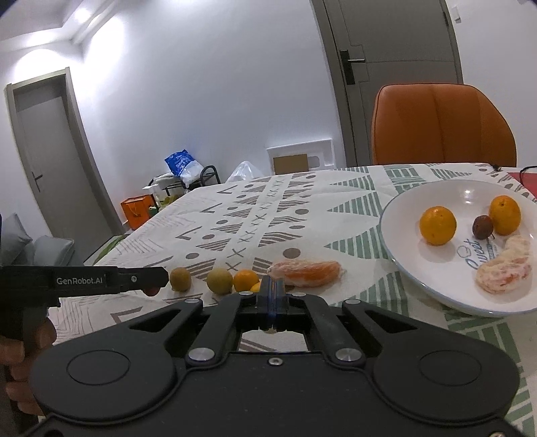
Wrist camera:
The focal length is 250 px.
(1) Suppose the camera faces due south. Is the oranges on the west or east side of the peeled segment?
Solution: west
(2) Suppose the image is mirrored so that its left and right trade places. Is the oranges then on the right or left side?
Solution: left
